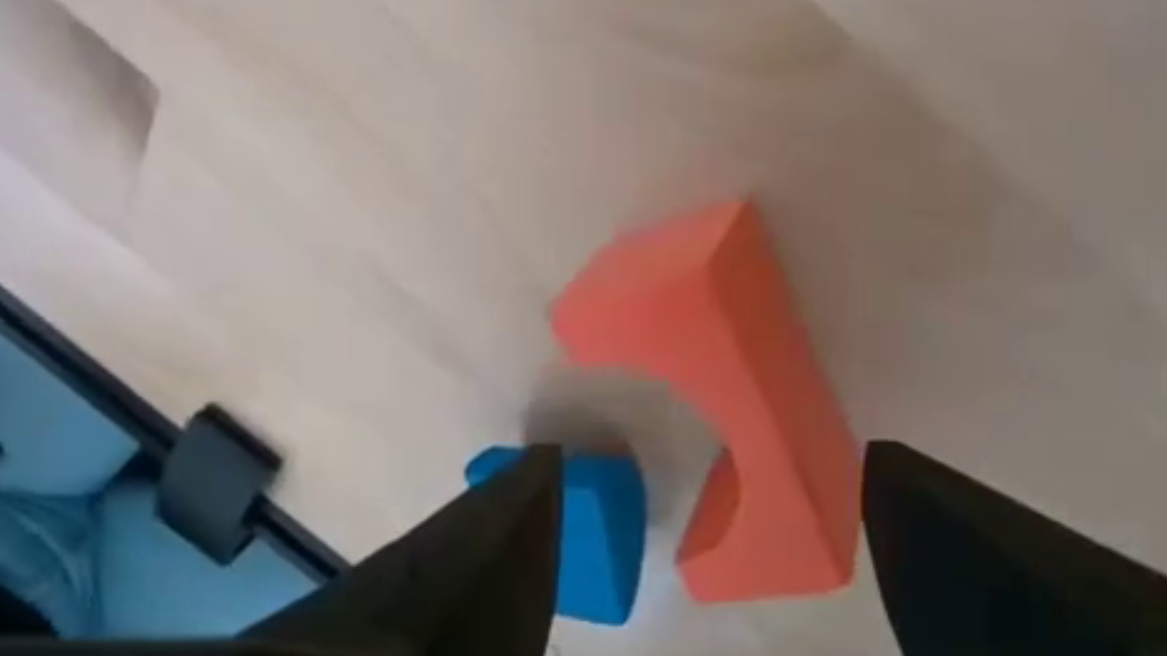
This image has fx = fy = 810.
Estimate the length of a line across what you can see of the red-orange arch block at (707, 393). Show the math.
True size ≈ 6.9 cm
Edges: (638, 229), (793, 594)
Apparent size = √((793 - 638)² + (594 - 229)²) = 397 px
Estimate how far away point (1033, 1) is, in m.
0.109
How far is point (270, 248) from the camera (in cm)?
18.0
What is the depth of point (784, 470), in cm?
12.7
